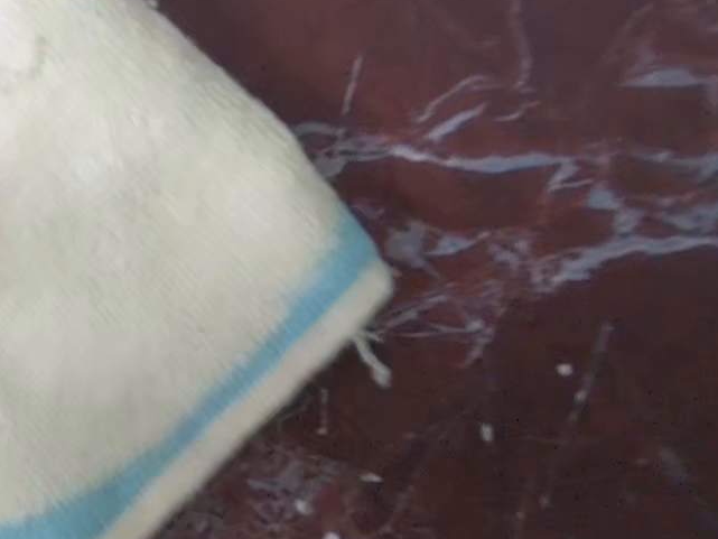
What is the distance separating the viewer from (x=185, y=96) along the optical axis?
5.37 inches

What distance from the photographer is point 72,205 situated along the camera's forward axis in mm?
134

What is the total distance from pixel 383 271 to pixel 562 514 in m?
0.06

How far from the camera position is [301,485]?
16.0cm

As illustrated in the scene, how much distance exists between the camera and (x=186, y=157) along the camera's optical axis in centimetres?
13.6

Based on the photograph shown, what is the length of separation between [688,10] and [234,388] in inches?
4.67

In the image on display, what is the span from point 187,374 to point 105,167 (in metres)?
0.04

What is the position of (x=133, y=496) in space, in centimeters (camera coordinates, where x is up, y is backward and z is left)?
(-4.1, -13.9, 4.2)

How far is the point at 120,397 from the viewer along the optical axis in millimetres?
138

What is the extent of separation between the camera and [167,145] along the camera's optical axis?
0.14 m

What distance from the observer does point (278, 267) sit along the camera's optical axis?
14.0 centimetres

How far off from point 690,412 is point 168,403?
9.7 centimetres

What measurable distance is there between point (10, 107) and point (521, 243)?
10.6cm

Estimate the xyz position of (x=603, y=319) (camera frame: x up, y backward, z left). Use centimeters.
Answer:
(-0.9, -17.2, -4.3)

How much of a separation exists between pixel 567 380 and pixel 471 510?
3.0cm

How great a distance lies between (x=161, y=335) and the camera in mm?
138

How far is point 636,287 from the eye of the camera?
0.17m

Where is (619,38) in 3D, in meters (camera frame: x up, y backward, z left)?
(0.045, -0.183, -0.049)
